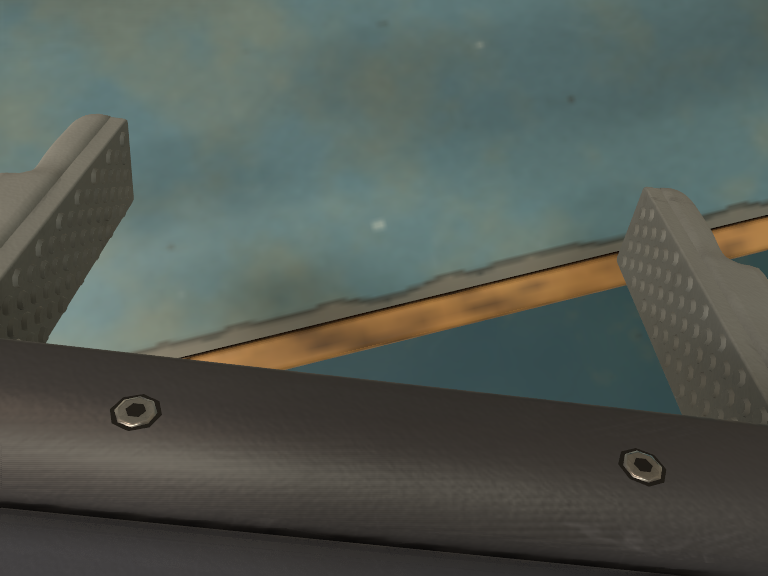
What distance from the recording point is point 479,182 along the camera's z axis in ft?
0.716

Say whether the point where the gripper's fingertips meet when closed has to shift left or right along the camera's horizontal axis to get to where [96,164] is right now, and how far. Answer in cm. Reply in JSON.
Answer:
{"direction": "left", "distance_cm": 5.5}

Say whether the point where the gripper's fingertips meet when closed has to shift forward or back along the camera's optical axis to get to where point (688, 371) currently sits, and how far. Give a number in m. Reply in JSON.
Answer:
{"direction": "back", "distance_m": 0.034}

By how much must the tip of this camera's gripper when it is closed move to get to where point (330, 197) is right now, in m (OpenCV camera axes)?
(-0.016, -0.005, 0.052)

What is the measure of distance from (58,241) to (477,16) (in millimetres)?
151

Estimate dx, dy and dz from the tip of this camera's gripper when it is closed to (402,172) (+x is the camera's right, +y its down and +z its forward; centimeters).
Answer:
(0.5, -1.3, 5.4)

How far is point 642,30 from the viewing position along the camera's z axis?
22.7cm

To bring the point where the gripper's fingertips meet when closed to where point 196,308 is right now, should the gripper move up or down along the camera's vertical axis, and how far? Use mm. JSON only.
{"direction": "down", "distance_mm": 27}

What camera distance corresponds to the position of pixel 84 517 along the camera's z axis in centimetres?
6.2

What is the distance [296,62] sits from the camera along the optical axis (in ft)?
0.715

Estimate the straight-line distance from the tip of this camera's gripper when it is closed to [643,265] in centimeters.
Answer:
5.8

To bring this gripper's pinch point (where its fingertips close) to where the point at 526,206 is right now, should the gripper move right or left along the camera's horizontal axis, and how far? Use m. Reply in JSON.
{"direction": "right", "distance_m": 0.042}

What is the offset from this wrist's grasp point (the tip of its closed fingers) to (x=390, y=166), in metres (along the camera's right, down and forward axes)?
(0.002, -0.015, 0.054)

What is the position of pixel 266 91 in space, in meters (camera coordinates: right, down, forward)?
(-0.035, -0.058, 0.216)

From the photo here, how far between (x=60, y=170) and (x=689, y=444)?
0.367ft

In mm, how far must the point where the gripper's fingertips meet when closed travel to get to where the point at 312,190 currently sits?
56

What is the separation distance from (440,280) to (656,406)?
35.34 inches

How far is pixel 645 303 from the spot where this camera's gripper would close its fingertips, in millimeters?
60

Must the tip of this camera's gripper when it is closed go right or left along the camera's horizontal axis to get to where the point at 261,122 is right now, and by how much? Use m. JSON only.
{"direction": "left", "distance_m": 0.036}

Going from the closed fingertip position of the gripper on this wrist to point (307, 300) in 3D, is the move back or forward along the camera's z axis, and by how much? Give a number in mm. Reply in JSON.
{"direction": "forward", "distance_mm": 48}
